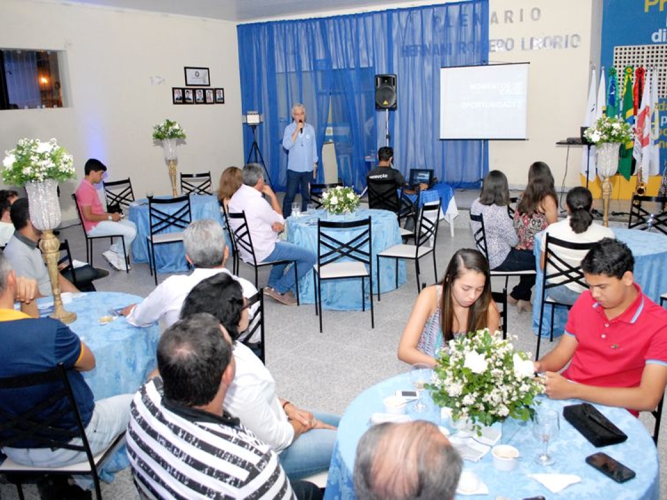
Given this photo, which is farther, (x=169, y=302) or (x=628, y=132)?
(x=628, y=132)

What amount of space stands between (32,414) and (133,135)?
28.0 feet

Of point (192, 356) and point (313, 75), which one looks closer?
point (192, 356)

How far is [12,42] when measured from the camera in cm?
847

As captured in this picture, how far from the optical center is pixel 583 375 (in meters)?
2.68

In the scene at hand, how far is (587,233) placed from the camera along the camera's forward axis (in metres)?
4.33

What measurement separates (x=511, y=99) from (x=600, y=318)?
25.3 feet

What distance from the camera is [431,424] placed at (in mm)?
1343

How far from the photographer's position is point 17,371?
7.68ft

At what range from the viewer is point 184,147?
11.2m

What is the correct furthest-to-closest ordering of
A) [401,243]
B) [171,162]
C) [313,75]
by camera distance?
[313,75] > [171,162] > [401,243]

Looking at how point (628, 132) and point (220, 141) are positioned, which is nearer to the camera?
point (628, 132)

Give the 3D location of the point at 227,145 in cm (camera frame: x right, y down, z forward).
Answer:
(-207, -206, 1219)

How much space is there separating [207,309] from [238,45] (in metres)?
10.8

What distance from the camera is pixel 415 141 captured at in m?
10.9

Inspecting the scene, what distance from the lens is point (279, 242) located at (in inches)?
227

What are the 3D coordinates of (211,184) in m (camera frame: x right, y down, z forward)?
(-2.31, -1.25, 11.78)

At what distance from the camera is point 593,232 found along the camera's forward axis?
14.2 ft

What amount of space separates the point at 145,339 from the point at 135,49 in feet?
26.7

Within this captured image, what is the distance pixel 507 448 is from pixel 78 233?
828 centimetres

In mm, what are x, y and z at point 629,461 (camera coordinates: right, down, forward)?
(901, 646, 1906)

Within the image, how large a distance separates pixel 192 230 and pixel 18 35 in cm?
688

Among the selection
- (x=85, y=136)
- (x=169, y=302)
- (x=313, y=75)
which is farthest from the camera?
(x=313, y=75)
